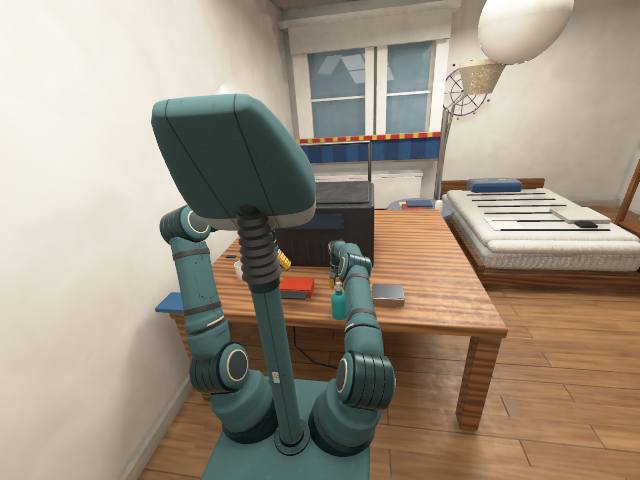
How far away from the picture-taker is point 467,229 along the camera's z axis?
316.6 centimetres

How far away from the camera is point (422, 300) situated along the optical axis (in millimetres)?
1522

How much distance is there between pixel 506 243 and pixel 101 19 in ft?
10.303

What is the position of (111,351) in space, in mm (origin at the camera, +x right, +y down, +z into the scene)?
(-1014, 542, 1421)

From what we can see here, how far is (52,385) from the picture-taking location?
1.157 meters

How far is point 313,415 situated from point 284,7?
15.673 feet

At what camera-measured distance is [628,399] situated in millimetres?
1744

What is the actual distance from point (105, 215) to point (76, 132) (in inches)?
14.57

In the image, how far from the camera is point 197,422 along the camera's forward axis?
1801mm

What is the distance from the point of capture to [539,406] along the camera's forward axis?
1.743 metres

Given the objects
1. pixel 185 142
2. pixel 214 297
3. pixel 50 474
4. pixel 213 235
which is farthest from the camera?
pixel 213 235

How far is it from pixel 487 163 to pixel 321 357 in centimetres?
398.1

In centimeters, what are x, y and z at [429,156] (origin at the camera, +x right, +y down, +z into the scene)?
(159.9, -122.0, 426.5)

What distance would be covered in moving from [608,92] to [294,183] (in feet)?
18.010

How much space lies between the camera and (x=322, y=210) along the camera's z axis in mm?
1708

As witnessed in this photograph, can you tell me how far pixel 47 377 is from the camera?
1.139 m

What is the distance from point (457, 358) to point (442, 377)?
221 mm

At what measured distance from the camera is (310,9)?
3.965 metres

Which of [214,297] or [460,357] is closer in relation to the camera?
[214,297]

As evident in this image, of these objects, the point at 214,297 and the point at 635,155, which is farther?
the point at 635,155

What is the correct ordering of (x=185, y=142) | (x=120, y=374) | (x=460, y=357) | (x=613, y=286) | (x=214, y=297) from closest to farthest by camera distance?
(x=185, y=142) < (x=214, y=297) < (x=120, y=374) < (x=460, y=357) < (x=613, y=286)

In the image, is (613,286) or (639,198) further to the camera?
(639,198)

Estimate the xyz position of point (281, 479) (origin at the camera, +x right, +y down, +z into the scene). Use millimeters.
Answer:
(-85, 531, 647)
